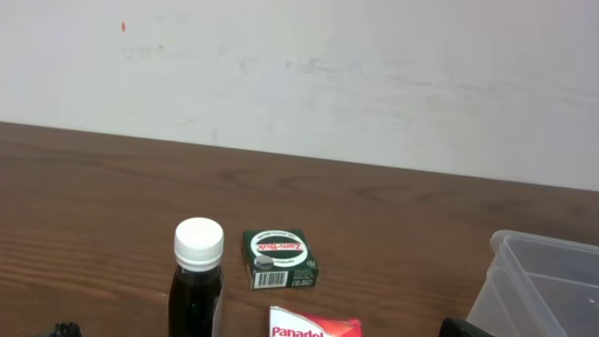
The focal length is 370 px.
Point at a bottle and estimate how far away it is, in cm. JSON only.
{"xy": [196, 291], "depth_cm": 22.9}
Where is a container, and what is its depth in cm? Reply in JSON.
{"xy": [567, 282], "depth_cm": 30.6}
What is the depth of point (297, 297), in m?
0.344
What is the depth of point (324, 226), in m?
0.449
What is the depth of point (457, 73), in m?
0.528
